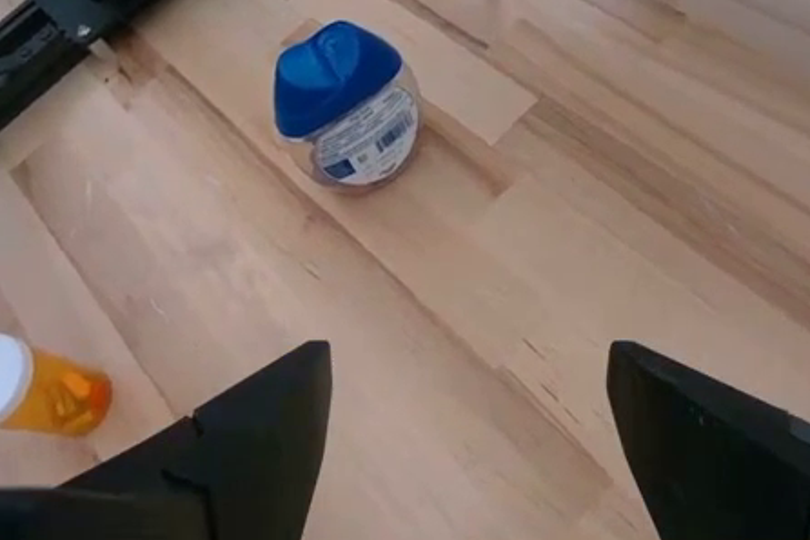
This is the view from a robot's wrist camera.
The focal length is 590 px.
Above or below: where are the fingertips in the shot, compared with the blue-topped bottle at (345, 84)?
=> below
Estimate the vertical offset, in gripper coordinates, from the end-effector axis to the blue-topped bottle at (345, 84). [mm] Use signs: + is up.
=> 37
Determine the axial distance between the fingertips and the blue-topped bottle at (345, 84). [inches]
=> 7.5
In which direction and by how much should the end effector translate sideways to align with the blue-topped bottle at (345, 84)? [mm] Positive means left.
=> 45
